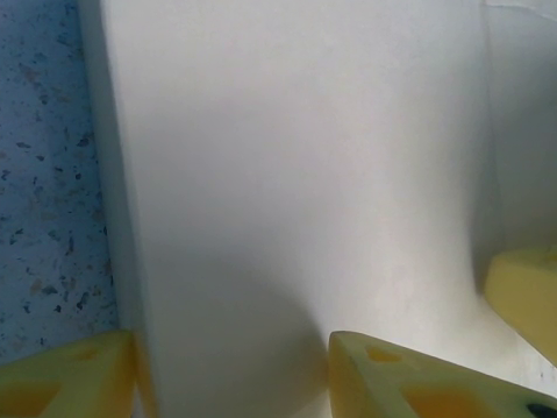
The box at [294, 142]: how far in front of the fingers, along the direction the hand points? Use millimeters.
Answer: Something like 21 mm.
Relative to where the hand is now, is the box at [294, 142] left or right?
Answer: Right, judging by the image.
